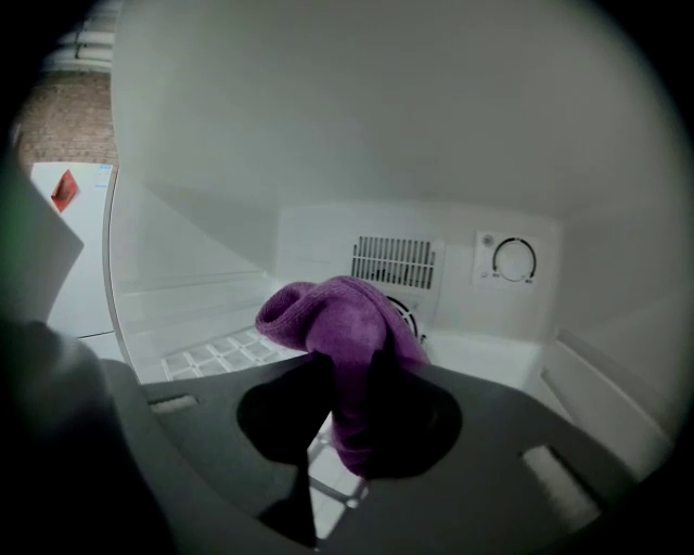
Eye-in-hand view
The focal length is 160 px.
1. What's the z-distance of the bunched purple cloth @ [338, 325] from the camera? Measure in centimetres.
The camera is 8.8 centimetres from the bunched purple cloth @ [338, 325].
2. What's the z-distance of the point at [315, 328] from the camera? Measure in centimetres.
The camera is 9.2 centimetres from the point at [315, 328].
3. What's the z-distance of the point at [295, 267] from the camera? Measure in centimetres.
The camera is 21.3 centimetres from the point at [295, 267].
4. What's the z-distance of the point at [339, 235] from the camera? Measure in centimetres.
The camera is 18.3 centimetres from the point at [339, 235].
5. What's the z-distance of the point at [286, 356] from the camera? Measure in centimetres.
The camera is 16.2 centimetres from the point at [286, 356].
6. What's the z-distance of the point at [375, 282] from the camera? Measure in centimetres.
The camera is 16.9 centimetres from the point at [375, 282].
